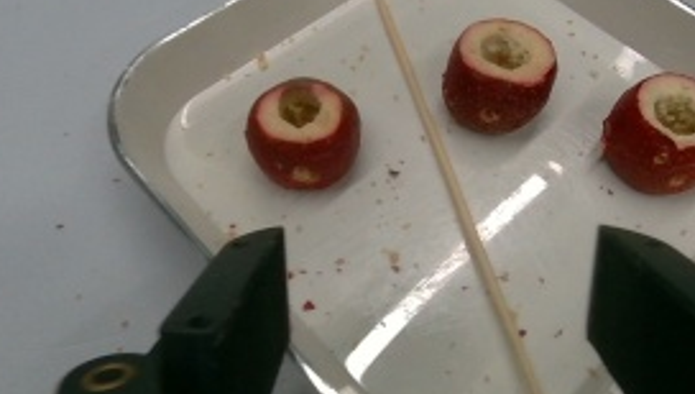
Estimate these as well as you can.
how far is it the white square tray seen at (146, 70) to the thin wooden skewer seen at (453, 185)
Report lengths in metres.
0.088 m
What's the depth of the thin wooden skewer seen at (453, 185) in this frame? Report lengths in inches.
5.8 in
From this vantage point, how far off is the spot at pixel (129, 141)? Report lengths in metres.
0.144 m
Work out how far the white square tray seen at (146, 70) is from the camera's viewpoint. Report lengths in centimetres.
15.5 cm
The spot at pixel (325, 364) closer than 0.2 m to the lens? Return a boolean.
true
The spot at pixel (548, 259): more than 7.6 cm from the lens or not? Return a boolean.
true
